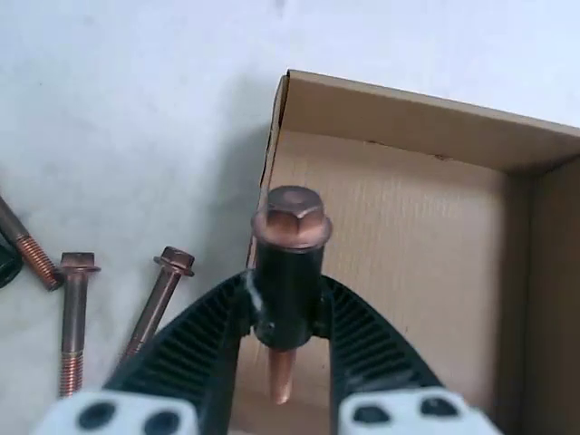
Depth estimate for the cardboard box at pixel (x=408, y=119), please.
I'd estimate 0.198 m.
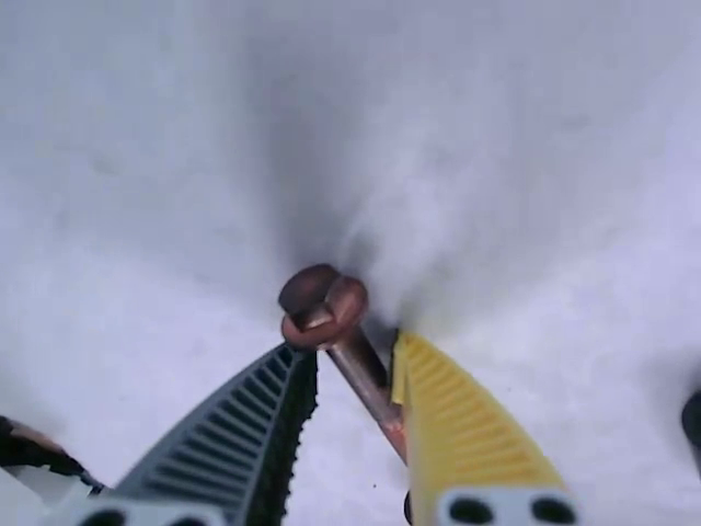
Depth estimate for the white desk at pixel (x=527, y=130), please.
I'd estimate 0.098 m.
